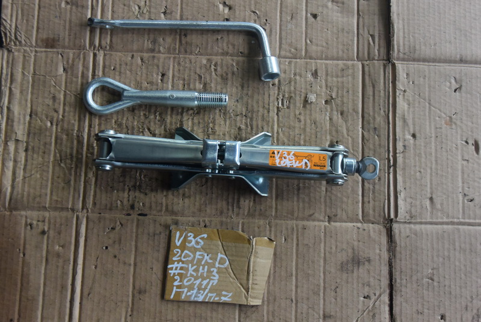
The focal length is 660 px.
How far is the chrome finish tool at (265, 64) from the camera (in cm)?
95.8
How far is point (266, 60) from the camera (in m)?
0.943
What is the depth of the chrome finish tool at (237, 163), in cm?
91.3
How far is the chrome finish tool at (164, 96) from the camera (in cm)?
94.9
